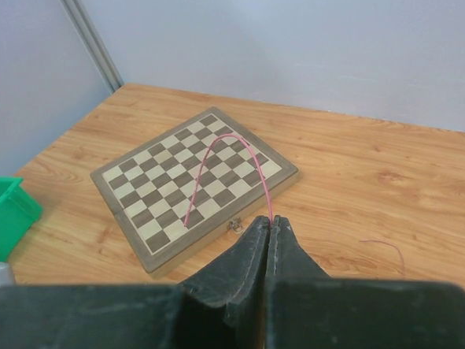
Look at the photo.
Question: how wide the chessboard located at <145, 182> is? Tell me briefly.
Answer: Measured across, the chessboard located at <145, 182> comes to 28.7 centimeters.

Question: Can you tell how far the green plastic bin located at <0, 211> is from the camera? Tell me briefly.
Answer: From the lens, the green plastic bin located at <0, 211> is about 54.0 centimeters away.

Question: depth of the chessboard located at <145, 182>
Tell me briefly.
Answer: The chessboard located at <145, 182> appears at a camera distance of 60.6 centimeters.

